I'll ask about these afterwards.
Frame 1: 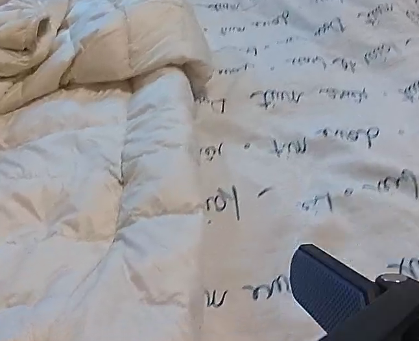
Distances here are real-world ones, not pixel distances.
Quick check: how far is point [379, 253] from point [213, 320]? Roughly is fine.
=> 10 centimeters.
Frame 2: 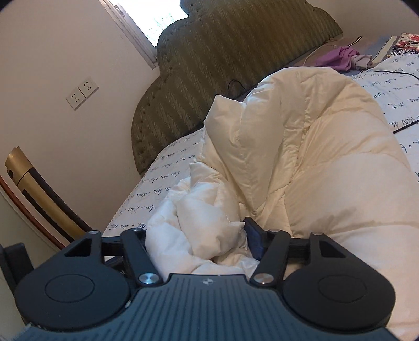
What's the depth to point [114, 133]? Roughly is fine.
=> 89 centimeters.
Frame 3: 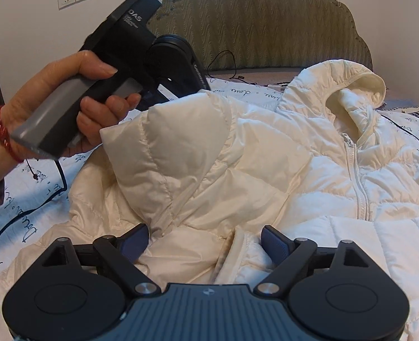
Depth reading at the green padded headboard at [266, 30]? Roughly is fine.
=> 88 centimeters.
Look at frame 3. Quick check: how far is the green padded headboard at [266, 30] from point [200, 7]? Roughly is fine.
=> 37 centimeters.
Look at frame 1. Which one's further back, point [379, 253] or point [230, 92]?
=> Point [230, 92].
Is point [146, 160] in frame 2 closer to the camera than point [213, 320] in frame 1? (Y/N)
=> N.
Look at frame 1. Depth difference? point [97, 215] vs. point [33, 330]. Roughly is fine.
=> 8 centimeters.
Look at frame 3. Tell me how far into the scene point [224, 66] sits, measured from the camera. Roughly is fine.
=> 93 centimeters.
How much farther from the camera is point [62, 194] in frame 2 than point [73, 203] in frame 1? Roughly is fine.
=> 59 centimeters.
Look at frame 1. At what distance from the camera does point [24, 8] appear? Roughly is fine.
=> 46 centimeters.
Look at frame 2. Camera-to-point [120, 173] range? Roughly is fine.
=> 95 centimeters.
